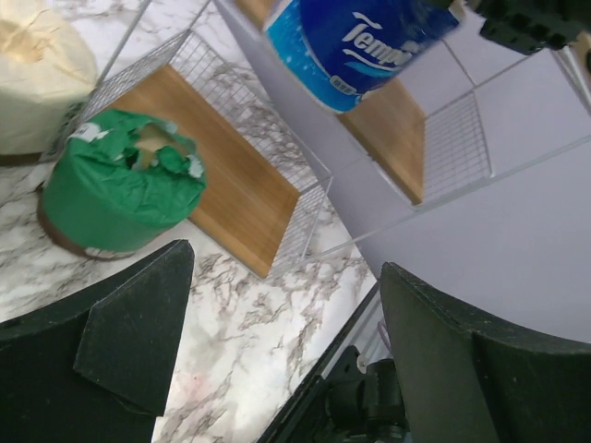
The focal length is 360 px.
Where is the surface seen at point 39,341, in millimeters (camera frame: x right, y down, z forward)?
(-44, 20, 61)

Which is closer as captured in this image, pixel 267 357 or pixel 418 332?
pixel 418 332

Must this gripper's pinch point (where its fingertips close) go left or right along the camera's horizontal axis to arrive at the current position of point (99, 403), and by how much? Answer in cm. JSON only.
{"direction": "left", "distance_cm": 3.7}

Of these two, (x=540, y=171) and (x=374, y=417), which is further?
(x=540, y=171)

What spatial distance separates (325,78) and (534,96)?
1.291 feet

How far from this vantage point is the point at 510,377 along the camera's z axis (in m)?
0.060

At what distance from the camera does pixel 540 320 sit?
0.626 metres

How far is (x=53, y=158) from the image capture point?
1.207 ft

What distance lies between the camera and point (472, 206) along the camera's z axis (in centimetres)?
60.8

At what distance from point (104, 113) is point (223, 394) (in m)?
0.319

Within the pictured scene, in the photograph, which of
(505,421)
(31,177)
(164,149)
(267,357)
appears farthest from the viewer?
(267,357)

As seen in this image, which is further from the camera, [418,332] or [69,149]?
[69,149]

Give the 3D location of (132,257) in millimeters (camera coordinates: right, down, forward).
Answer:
(-182, 35, 396)

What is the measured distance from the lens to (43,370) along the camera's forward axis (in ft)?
0.199

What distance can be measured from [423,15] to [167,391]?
250 mm

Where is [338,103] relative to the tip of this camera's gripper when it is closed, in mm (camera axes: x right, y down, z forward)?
(39, -117, 142)

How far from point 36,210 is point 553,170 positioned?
65.8 centimetres

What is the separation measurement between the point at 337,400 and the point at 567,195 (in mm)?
448

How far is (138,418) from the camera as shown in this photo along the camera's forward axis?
98 mm

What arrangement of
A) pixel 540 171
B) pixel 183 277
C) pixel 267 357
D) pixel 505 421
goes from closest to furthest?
pixel 505 421 < pixel 183 277 < pixel 267 357 < pixel 540 171

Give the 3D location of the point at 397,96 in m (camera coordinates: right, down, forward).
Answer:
(0.122, -0.158, 0.440)

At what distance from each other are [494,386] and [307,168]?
0.649 m

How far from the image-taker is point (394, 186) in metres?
0.350

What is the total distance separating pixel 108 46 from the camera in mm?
477

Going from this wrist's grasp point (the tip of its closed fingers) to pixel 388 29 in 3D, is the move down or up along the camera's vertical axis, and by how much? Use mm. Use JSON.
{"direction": "up", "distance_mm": 147}

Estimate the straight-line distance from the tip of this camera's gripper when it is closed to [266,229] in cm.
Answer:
39.3

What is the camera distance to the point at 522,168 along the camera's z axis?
54.0cm
